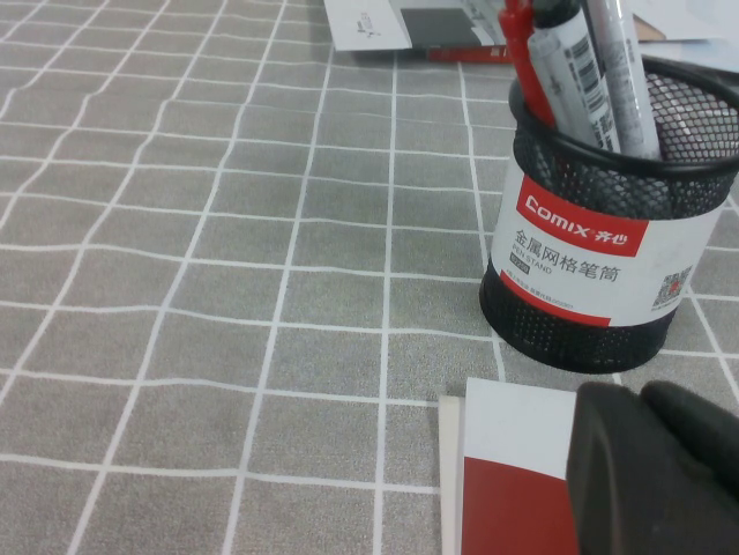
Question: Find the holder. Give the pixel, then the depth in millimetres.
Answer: (601, 266), 263 mm

